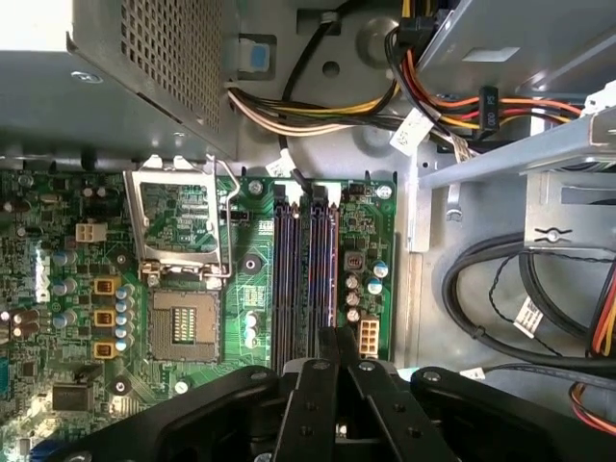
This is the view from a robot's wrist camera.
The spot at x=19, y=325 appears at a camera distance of 21.2 cm.
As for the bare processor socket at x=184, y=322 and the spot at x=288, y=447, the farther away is the bare processor socket at x=184, y=322.
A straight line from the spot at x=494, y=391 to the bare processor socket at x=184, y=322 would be 17.0 cm long.
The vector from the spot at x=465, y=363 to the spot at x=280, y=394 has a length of 16.3 cm.
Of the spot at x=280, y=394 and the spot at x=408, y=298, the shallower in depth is the spot at x=280, y=394.
